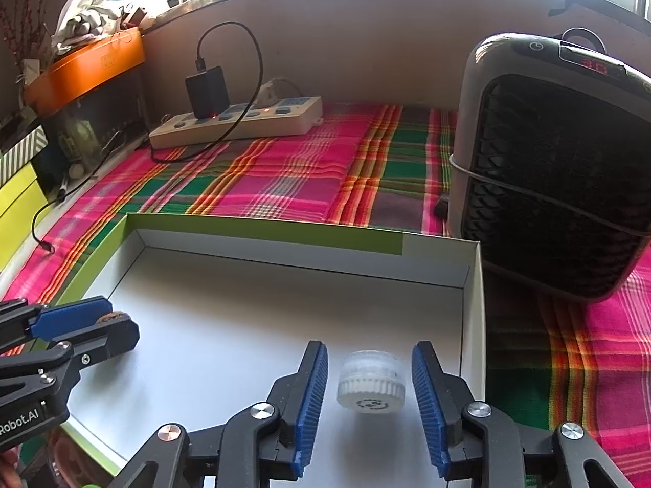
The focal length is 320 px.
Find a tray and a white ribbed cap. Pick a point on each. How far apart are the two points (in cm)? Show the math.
Tray: pixel (266, 230), depth: about 16.8 cm
White ribbed cap: pixel (371, 383), depth: about 11.0 cm
Offset in the image plane: about 8.5 cm
Depth offset = 16.8 - 11.0 = 5.8 cm
Distance = sqrt(offset in the image plane^2 + depth offset^2) = sqrt(8.5^2 + 5.8^2) = 10.3 cm
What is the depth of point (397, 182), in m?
0.249
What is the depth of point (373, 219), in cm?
21.7
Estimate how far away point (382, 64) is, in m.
0.356
